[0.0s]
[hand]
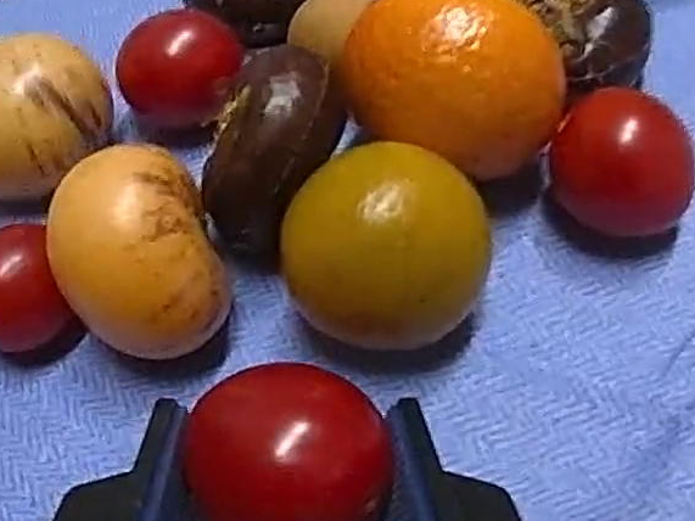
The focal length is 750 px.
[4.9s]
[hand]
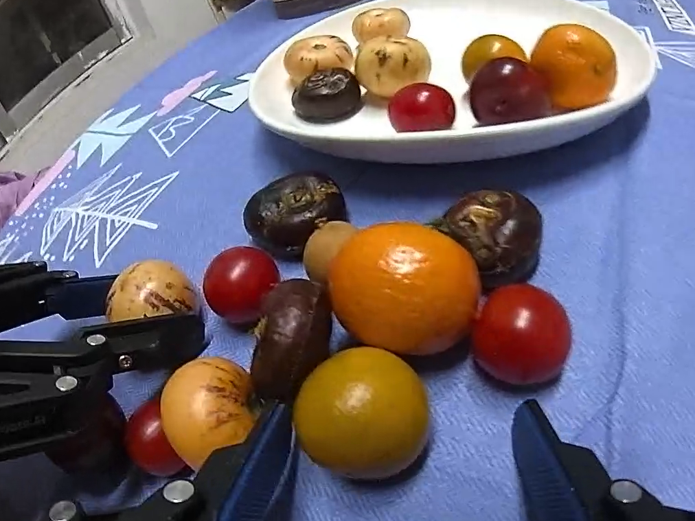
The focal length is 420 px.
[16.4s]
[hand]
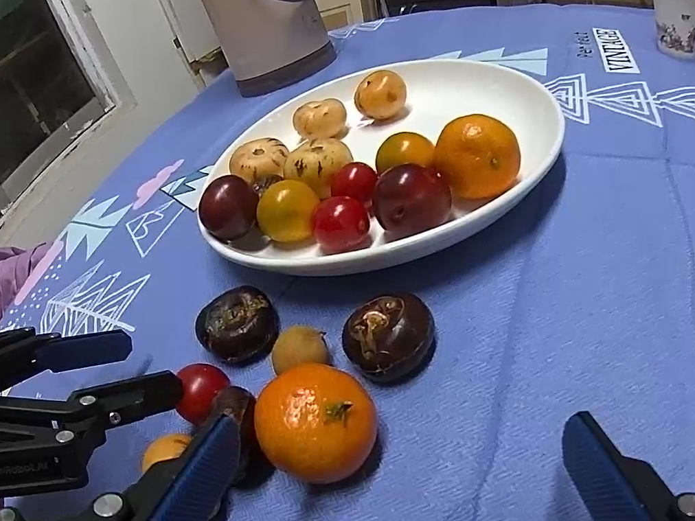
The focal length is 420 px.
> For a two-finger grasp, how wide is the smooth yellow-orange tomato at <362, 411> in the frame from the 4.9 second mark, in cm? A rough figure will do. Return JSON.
{"result_cm": 4}
